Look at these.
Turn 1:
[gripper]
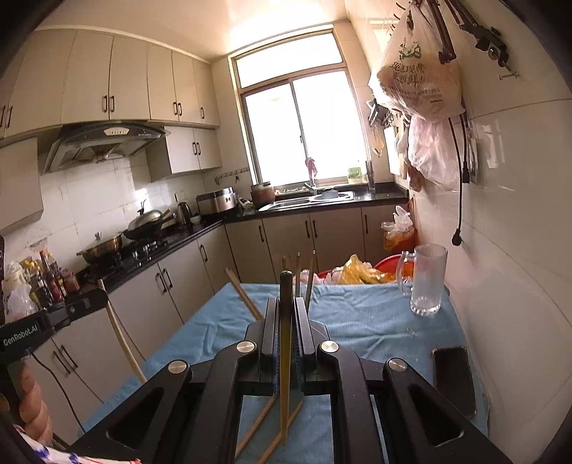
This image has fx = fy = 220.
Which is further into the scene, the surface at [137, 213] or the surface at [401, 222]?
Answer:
surface at [137, 213]
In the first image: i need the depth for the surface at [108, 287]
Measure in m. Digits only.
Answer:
0.83
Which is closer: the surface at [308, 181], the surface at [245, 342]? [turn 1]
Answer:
surface at [245, 342]
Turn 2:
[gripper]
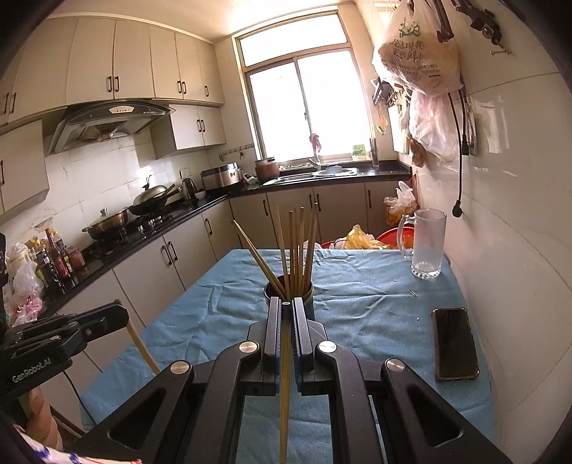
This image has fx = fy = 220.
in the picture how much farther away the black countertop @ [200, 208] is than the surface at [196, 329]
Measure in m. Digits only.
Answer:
1.04
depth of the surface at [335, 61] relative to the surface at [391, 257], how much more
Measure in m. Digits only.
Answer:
0.94
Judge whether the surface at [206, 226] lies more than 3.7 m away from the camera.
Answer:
Nope
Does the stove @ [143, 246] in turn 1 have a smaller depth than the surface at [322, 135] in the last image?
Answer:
Yep
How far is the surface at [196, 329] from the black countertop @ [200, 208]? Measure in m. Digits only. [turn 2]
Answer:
1.20
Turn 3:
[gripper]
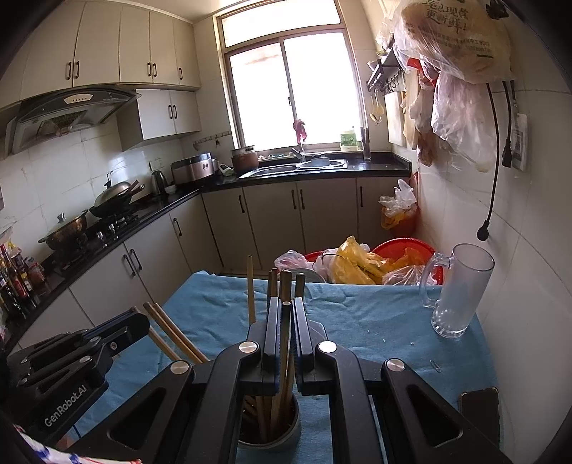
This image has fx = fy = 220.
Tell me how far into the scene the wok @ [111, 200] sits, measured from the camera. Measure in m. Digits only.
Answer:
0.98
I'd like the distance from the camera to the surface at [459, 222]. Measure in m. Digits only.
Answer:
0.55
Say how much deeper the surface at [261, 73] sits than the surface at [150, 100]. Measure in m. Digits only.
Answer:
0.38
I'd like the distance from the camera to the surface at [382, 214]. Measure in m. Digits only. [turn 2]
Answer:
1.43
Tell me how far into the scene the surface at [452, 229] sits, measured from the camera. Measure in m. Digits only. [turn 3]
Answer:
0.61
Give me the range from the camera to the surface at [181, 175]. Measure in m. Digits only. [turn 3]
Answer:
1.48
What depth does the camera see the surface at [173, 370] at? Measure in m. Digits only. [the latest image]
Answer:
0.06
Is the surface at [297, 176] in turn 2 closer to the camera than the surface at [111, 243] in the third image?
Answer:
Nope
